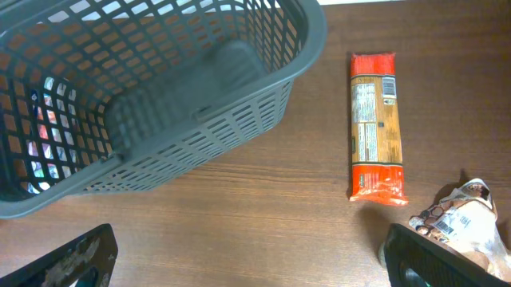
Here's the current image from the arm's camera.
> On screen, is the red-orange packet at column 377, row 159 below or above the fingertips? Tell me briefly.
In the camera image, the red-orange packet at column 377, row 159 is above the fingertips.
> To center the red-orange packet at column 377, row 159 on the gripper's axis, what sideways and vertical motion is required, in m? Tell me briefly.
Move 0.226 m right and 0.154 m down.
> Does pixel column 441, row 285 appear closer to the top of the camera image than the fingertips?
No.
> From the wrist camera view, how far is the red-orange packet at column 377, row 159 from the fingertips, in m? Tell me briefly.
About 0.445 m straight-line.
